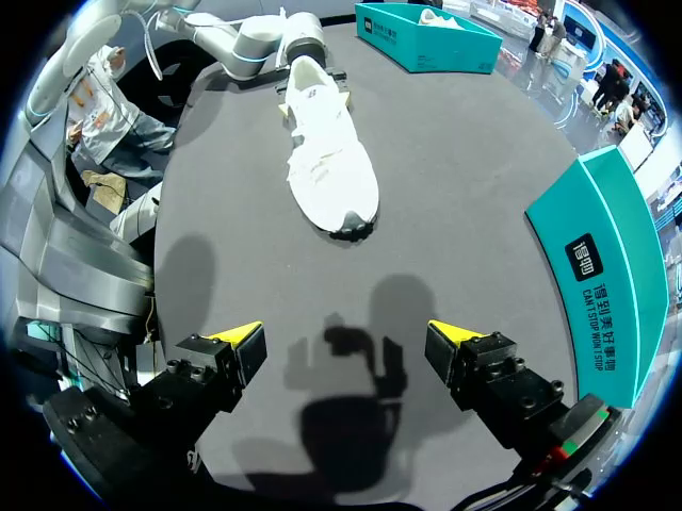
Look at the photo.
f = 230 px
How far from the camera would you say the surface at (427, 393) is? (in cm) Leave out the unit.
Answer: 20.6
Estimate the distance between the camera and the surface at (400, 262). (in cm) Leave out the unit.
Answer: 26.3
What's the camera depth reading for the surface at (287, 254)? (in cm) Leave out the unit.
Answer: 27.8
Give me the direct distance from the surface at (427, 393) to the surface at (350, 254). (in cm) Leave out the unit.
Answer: 19.3
